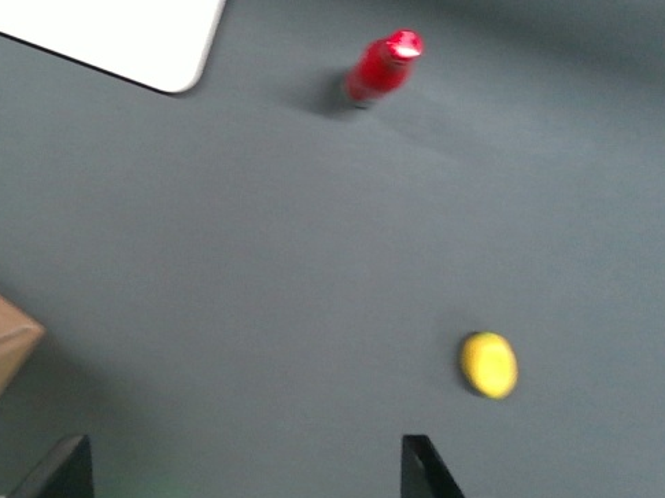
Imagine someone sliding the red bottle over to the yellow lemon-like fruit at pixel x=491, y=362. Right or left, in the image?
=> Right.
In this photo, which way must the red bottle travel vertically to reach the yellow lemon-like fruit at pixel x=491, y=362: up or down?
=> Down.
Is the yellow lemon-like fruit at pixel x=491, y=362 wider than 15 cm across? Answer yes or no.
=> No.
